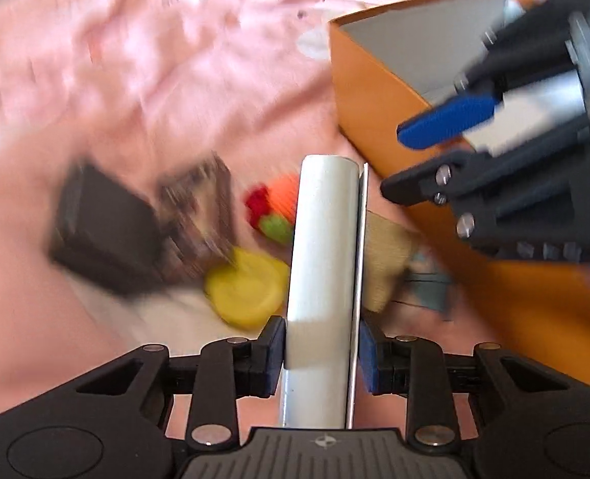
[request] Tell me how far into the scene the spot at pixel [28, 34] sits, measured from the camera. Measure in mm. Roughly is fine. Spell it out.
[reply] Five hundred twenty-one millimetres
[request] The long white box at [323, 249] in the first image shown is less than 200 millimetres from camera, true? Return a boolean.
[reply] True
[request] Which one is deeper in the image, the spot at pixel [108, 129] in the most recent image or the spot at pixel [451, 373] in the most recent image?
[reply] The spot at pixel [108, 129] in the most recent image
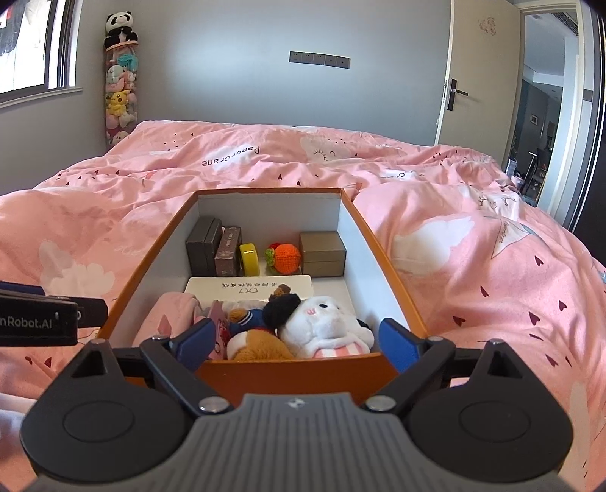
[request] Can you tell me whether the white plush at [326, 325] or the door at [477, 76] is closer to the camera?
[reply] The white plush
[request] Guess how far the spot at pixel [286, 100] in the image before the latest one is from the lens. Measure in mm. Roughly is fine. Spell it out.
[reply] Three hundred thirty-four millimetres
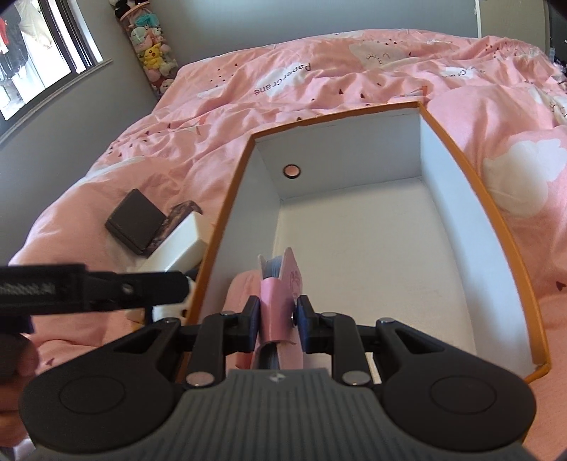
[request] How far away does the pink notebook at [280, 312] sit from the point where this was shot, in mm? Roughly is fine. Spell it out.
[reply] One hundred twenty-six millimetres
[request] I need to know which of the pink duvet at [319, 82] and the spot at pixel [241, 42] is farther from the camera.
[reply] The spot at pixel [241, 42]
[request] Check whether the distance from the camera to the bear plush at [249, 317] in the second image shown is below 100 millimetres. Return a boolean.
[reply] False
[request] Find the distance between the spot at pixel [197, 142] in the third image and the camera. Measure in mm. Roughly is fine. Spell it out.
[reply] Five hundred eleven millimetres
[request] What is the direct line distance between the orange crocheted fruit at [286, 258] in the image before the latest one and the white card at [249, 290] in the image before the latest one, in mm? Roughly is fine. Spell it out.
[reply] Eighty-three millimetres
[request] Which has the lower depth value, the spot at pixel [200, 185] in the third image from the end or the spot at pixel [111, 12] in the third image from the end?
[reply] The spot at pixel [200, 185] in the third image from the end
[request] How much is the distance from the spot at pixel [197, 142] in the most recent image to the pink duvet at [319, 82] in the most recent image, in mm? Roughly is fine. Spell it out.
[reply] Three hundred twenty-two millimetres
